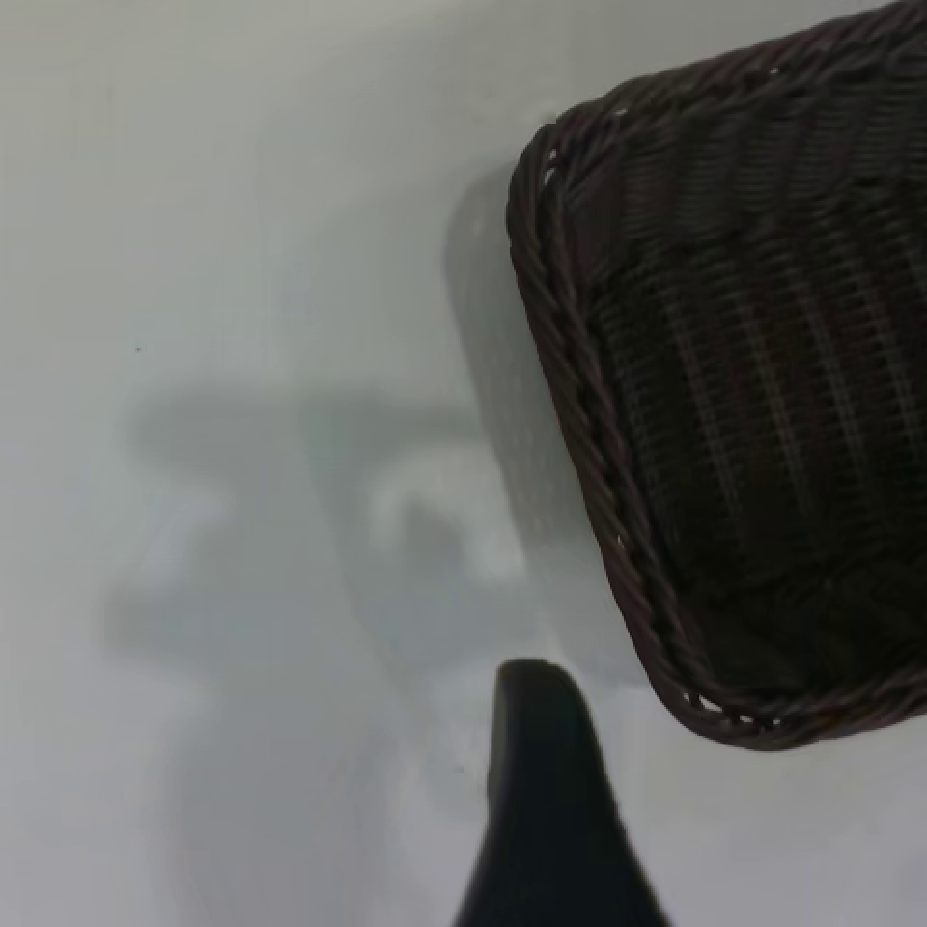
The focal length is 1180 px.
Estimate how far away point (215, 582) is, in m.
0.448
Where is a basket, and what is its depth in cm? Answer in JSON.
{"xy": [732, 350], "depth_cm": 44.1}
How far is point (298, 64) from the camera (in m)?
0.451
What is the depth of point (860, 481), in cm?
44.0
